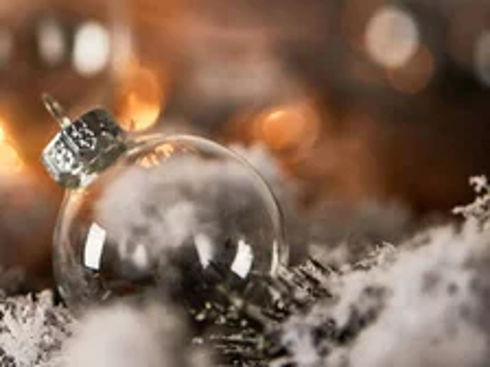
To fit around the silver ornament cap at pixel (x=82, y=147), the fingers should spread 2.1 cm.
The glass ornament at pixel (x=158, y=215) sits 40.4 cm from the camera.
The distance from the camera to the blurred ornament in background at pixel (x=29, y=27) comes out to 56.8 cm.
